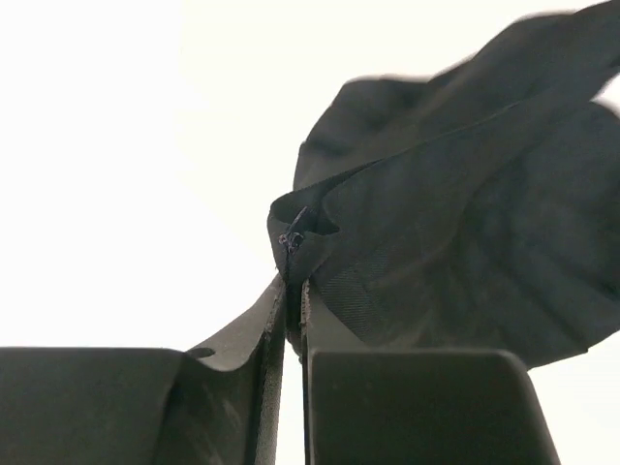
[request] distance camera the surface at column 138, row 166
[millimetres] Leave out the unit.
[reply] 499
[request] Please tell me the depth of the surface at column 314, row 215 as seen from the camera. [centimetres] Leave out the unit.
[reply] 14.6
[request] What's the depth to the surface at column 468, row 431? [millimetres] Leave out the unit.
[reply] 30
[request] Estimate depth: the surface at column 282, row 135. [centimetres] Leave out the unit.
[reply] 48.0
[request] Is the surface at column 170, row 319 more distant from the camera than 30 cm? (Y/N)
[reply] Y
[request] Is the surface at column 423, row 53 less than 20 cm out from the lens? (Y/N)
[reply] N
